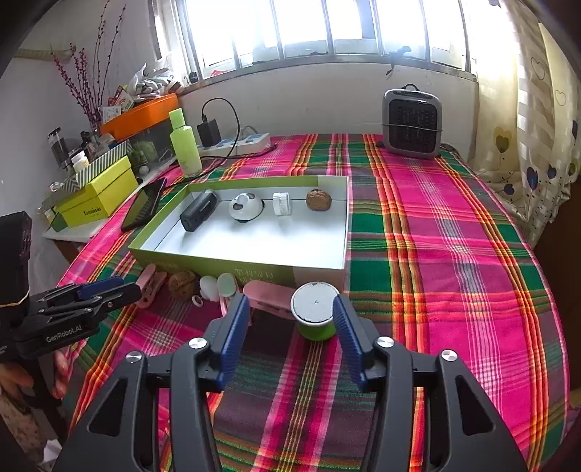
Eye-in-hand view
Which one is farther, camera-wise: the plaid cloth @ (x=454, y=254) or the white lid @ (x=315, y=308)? the plaid cloth
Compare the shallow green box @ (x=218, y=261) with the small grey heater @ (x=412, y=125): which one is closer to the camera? the shallow green box
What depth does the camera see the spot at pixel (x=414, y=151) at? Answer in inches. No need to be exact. 14 inches
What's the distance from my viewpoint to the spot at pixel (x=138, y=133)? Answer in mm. 487 millimetres
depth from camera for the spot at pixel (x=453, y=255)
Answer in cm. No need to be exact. 18 centimetres
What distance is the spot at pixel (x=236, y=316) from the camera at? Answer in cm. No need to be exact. 10 centimetres
